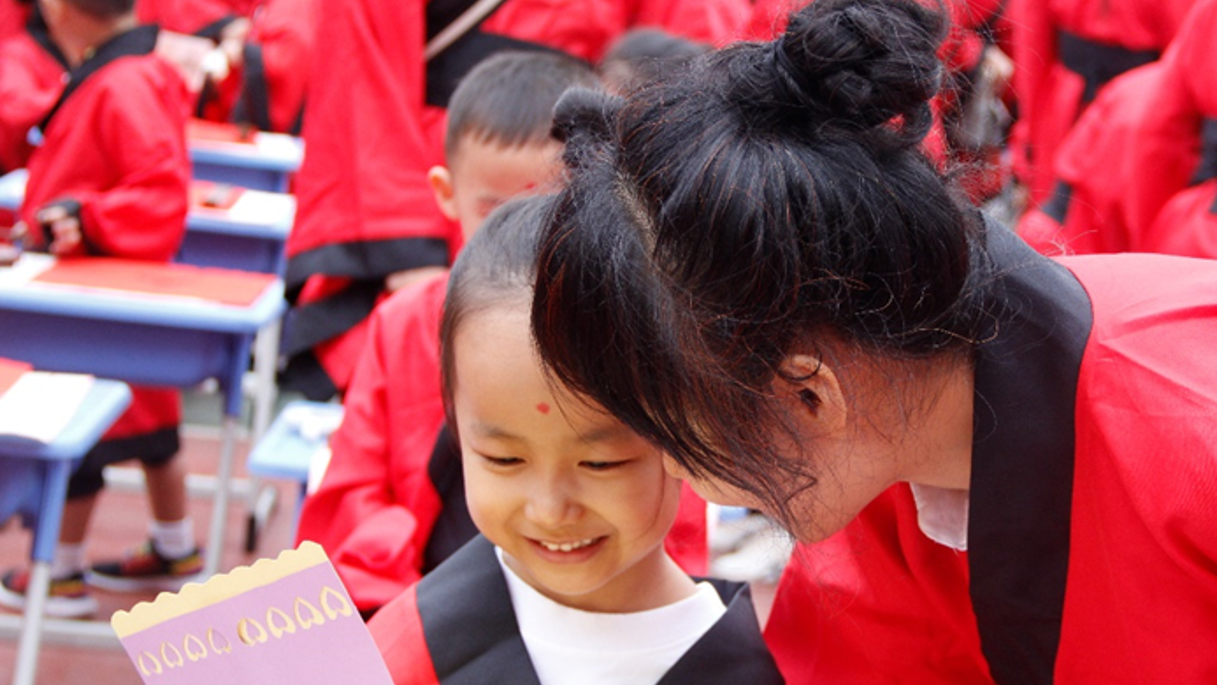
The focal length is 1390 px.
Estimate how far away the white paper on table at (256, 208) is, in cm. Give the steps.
Edge pixels: (226, 211), (292, 223)
Real span ≈ 15.6 cm
Span in the image = sqrt((292 - 226)^2 + (223 - 211)^2) = 67 px
Distance from the camera = focal length * real span / span in the image = 1390 * 15.6 / 67 = 323.6 cm
